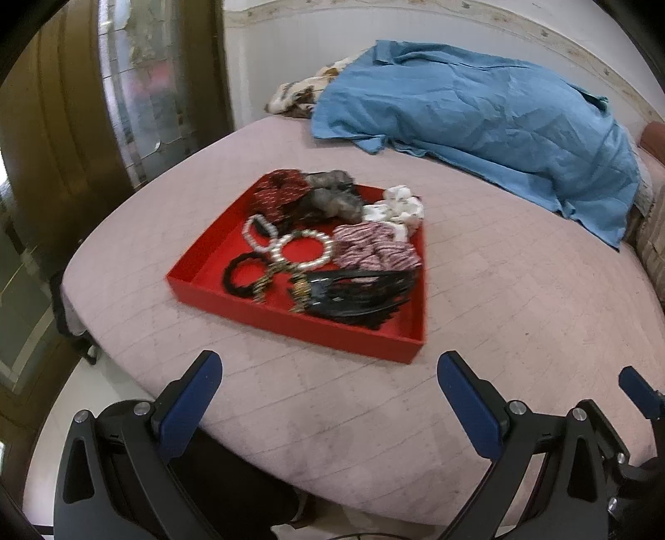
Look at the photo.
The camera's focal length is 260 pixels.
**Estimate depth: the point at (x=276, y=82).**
0.887 metres

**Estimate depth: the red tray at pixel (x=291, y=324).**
0.199 metres

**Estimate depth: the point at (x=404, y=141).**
0.570 metres

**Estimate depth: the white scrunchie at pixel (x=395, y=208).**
0.304 metres

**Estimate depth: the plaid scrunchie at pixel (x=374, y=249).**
0.250 metres

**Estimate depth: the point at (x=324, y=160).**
0.492 metres

